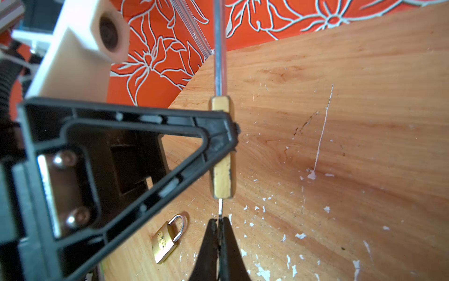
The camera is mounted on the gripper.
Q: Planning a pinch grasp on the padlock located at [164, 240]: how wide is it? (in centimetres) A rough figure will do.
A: Roughly 5 centimetres.
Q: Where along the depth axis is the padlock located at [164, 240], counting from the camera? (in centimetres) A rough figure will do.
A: 27 centimetres or so.
